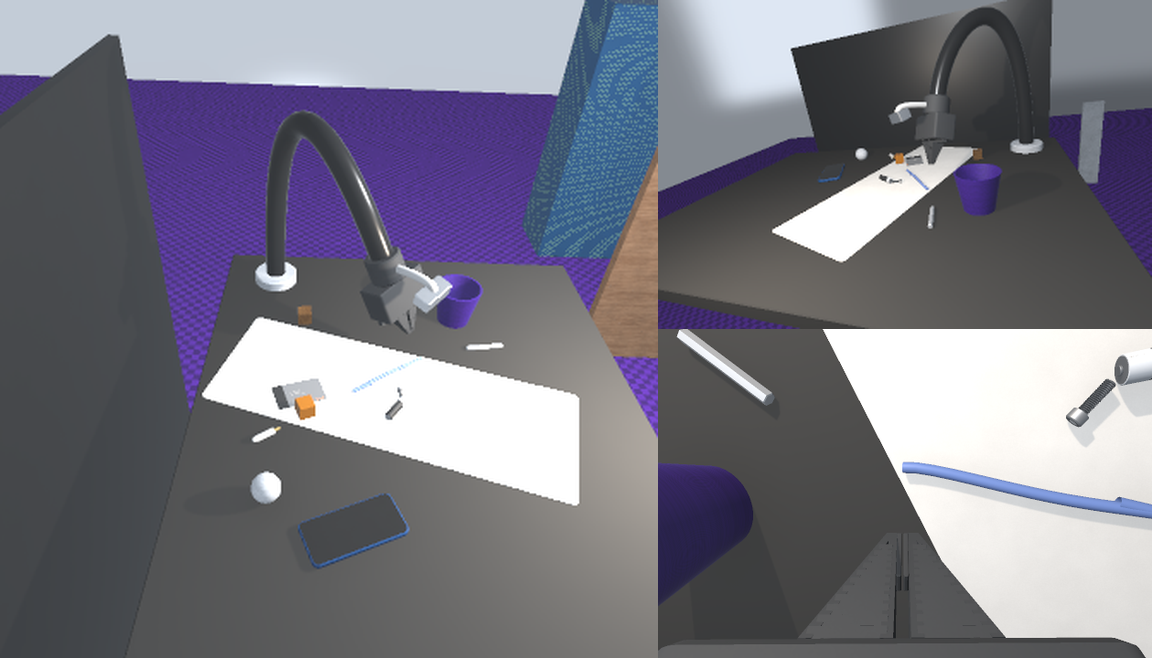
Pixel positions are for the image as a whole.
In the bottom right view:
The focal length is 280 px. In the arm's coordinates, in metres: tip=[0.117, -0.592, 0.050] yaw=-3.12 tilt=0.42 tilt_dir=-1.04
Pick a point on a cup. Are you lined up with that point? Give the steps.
Cup: at (671, 530)
Going straight down, the gripper lands at: (922, 506)
Gap right in the picture ≈ -0.115 m
Gap up in the picture ≈ -0.002 m
Picture right, in the arm's axes = (cos(yaw), sin(yaw)) = (cos(-3.12), sin(-3.12)) = (-1.000, -0.022)
Picture up, in the arm's axes = (-sin(yaw), cos(yaw)) = (0.022, -1.000)
Move = gap right · picture right + gap up · picture up = -0.115 · (-1.000, -0.022) + (-0.002) · (0.022, -1.000) = (0.115, 0.005) m
New position = tip + move = (0.117, -0.592) + (0.115, 0.005) = (0.232, -0.587) m
Distance to move = √(0.115² + 0.005²) = 0.115 m
Lined up (within 0.02 m)? 0.115 ≥ 0.02, so no
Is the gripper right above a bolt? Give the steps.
Bolt: at (1090, 404)
Going straight down, the gripper lands at: (922, 506)
Gap right in the picture ≈ 0.085 m
Gap up in the picture ≈ 0.060 m
Picture right, in the arm's axes = (cos(yaw), sin(yaw)) = (cos(-3.12), sin(-3.12)) = (-1.000, -0.022)
Picture up, in the arm's axes = (-sin(yaw), cos(yaw)) = (0.022, -1.000)
Move = gap right · picture right + gap up · picture up = 0.085 · (-1.000, -0.022) + 0.060 · (0.022, -1.000) = (-0.084, -0.062) m
New position = tip + move = (0.117, -0.592) + (-0.084, -0.062) = (0.033, -0.654) m
Distance to move = √((-0.084)² + (-0.062)²) = 0.104 m
Lined up (within 0.02 m)? 0.104 ≥ 0.02, so no
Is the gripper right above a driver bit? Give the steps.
Driver bit: at (725, 367)
Going straight down, the gripper lands at: (922, 506)
Gap right in the picture ≈ -0.124 m
Gap up in the picture ≈ 0.086 m
Picture right, in the arm's axes = (cos(yaw), sin(yaw)) = (cos(-3.12), sin(-3.12)) = (-1.000, -0.022)
Picture up, in the arm's axes = (-sin(yaw), cos(yaw)) = (0.022, -1.000)
Move = gap right · picture right + gap up · picture up = -0.124 · (-1.000, -0.022) + 0.086 · (0.022, -1.000) = (0.126, -0.083) m
New position = tip + move = (0.117, -0.592) + (0.126, -0.083) = (0.243, -0.675) m
Distance to move = √(0.126² + (-0.083)²) = 0.151 m
Lined up (within 0.02 m)? 0.151 ≥ 0.02, so no
